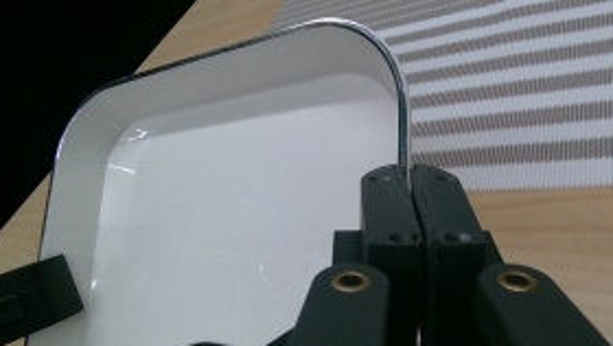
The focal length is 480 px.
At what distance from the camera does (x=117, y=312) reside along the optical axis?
7.20 inches

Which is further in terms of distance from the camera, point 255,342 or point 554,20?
point 554,20

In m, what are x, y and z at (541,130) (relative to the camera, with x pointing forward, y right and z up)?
(0.206, 0.108, 0.020)

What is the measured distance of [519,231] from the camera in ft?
0.592

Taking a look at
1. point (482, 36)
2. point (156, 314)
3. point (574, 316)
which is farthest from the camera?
point (482, 36)

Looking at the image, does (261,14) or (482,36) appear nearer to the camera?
(482,36)

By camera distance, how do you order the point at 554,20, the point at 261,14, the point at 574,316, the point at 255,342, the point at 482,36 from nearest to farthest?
the point at 574,316 < the point at 255,342 < the point at 554,20 < the point at 482,36 < the point at 261,14

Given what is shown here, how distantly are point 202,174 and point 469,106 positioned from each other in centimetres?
13.9

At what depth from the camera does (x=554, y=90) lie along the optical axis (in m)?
0.217

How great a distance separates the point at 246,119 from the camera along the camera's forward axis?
0.191m

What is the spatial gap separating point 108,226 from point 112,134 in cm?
4.0

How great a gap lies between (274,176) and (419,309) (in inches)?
4.06

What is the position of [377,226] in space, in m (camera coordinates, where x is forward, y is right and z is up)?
(0.079, 0.012, -0.009)

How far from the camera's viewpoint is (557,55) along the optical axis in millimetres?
232

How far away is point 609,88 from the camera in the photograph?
20.2 cm

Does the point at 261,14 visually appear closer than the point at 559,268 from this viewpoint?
No

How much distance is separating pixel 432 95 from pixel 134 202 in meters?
0.162

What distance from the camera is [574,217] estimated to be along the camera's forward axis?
172mm

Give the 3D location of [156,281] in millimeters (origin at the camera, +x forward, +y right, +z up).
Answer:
(180, -54, -39)

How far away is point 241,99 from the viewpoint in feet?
0.637

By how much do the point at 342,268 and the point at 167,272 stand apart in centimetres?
12.4

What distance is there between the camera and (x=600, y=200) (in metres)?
0.170

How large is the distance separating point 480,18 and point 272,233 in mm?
209
